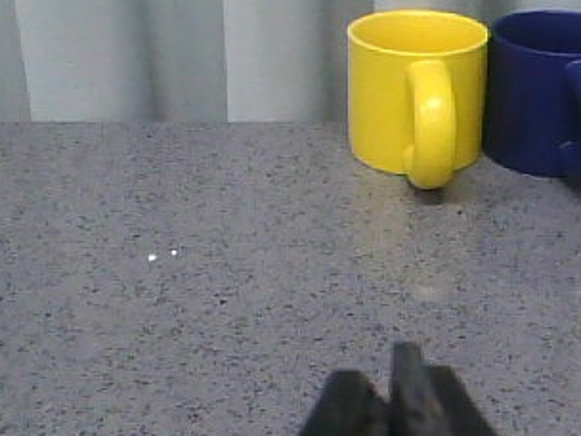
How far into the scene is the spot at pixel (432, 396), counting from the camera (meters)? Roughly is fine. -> 0.11 meters
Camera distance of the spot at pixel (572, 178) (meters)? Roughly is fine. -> 0.55 meters
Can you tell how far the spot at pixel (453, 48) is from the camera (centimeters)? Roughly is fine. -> 61 centimeters
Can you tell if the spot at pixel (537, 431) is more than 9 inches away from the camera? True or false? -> true
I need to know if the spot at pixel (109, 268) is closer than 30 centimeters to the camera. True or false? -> false
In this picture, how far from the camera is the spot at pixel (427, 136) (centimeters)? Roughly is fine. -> 52 centimeters
